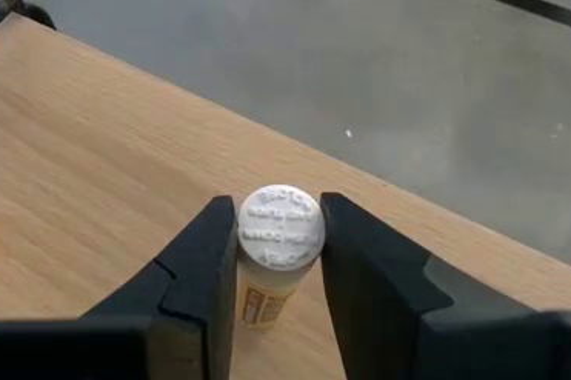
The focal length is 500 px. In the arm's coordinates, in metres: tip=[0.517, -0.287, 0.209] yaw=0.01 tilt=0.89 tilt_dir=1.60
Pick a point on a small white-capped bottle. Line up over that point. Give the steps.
Small white-capped bottle: at (282, 230)
Going straight down, the gripper lands at: (282, 215)
Error right in the picture ≈ -0.001 m
Error up in the picture ≈ -0.008 m
Picture right, in the arm's axes = (cos(yaw), sin(yaw)) = (cos(0.01), sin(0.01)) = (1.000, 0.010)
Picture up, in the arm's axes = (-sin(yaw), cos(yaw)) = (-0.010, 1.000)
Move = error right × picture right + error up × picture up = -0.001 × (1.000, 0.010) + (-0.008) × (-0.010, 1.000) = (-0.001, -0.008) m
Target = tip + move = (0.517, -0.287) + (-0.001, -0.008) = (0.516, -0.295) m
Distance to move = √((-0.001)² + (-0.008)²) = 0.008 m
Already lined up (within 0.02 m)? 0.008 < 0.02, so yes
